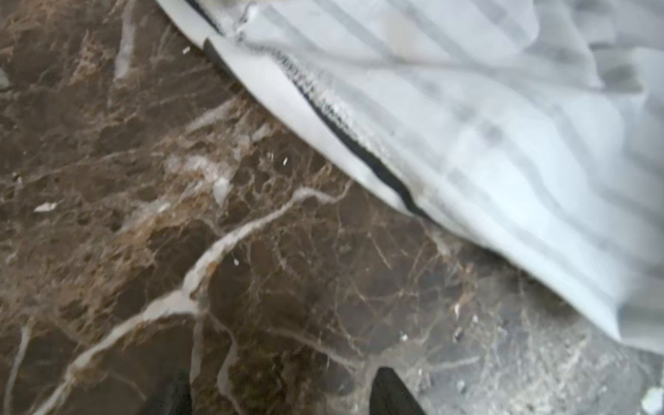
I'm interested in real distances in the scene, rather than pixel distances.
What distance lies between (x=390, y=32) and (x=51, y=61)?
0.12 m

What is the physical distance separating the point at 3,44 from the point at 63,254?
3.14 inches

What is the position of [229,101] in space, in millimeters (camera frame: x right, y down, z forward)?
(-39, -37, 129)

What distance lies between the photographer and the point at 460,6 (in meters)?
0.13

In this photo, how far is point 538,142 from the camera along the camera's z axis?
12.3 centimetres

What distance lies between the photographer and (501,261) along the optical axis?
0.454ft

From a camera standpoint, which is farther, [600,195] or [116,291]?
[600,195]

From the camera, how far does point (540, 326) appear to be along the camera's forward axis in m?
0.14

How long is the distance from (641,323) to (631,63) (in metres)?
0.08

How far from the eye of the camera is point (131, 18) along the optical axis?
12.7 cm

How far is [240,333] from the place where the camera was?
121mm

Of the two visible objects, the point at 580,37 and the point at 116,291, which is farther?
the point at 580,37

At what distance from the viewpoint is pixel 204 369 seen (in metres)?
0.12

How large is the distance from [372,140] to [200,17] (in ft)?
0.24

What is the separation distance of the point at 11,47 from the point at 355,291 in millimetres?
153

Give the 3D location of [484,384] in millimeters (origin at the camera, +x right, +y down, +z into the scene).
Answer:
(48, 53, 132)

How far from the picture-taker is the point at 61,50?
0.12 metres

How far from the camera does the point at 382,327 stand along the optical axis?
0.423 feet

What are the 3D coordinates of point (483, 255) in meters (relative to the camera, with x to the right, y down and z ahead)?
(0.051, 0.015, 0.138)

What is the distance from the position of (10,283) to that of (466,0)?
17.9 cm
